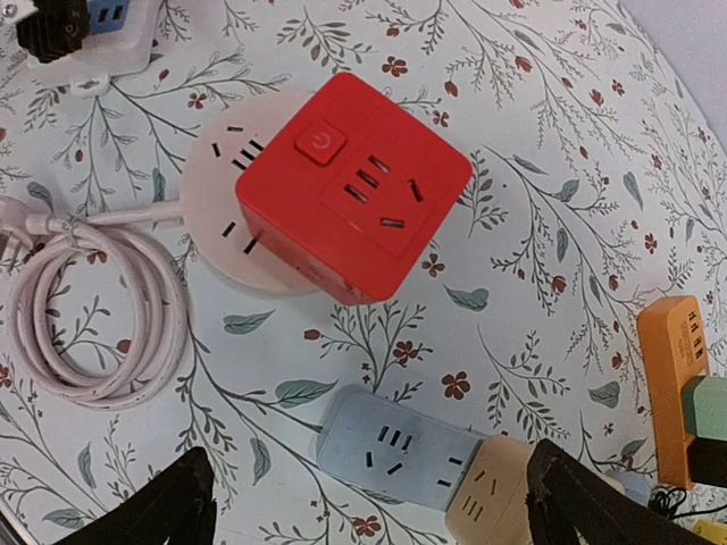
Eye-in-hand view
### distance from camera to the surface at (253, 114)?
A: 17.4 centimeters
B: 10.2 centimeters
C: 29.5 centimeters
A

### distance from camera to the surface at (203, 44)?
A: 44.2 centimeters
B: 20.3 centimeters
B

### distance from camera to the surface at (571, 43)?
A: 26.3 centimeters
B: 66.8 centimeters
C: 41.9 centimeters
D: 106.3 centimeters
A

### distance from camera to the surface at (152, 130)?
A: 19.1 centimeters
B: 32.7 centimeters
A

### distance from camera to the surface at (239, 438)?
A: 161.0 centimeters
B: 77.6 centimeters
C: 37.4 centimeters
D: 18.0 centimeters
D

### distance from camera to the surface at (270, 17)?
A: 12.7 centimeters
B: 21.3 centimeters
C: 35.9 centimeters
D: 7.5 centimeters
B

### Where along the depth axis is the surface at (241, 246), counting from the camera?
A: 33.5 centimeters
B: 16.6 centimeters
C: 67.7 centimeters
B

